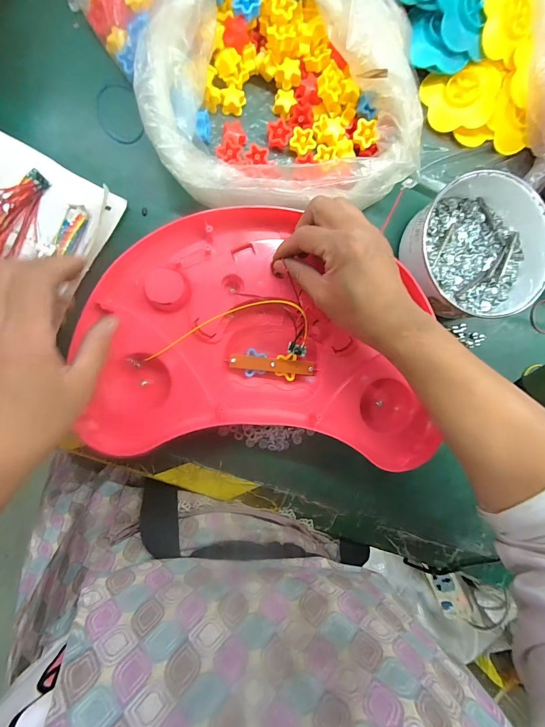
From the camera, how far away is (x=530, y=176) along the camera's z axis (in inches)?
14.22

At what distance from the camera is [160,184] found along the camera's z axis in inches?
12.72

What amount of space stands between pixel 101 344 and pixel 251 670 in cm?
21.3

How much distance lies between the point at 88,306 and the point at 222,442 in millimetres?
177

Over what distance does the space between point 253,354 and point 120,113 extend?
0.879 ft

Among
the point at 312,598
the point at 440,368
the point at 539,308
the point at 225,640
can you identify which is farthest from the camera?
the point at 539,308

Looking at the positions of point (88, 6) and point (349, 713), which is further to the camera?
point (88, 6)

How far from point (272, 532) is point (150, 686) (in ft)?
0.54

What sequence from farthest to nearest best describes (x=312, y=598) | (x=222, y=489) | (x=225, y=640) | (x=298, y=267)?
(x=222, y=489), (x=298, y=267), (x=312, y=598), (x=225, y=640)

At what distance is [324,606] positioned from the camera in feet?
0.65

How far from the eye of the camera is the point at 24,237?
287mm

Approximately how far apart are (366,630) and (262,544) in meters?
0.13

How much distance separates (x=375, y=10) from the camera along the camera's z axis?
277mm

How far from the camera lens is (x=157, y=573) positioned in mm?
210

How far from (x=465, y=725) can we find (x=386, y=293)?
233 mm

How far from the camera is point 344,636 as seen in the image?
0.18m

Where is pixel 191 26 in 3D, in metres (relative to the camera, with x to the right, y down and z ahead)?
(-0.069, -0.284, 0.267)

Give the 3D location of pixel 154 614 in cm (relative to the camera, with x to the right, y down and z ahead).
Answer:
(-6.6, 13.9, 18.2)

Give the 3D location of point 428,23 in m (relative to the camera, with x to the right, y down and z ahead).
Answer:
(0.158, -0.344, 0.324)

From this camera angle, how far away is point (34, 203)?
286mm

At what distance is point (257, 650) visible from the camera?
17.1 centimetres

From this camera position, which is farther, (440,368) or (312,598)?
(440,368)

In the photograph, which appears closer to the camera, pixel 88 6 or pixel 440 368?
pixel 440 368
